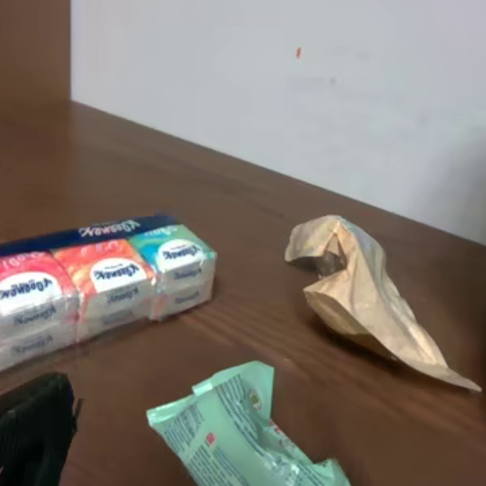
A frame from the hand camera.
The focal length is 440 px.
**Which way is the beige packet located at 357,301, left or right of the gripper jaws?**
Going by the photo, right.

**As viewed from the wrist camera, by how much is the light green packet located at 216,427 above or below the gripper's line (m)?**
Looks like 0.120 meters down.

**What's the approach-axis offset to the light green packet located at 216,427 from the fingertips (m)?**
Around 0.097 meters forward.

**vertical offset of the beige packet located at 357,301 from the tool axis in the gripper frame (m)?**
It's 0.119 meters down in the gripper's frame.

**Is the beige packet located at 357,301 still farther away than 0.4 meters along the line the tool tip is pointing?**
No

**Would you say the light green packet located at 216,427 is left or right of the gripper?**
Left, as far as I can tell.

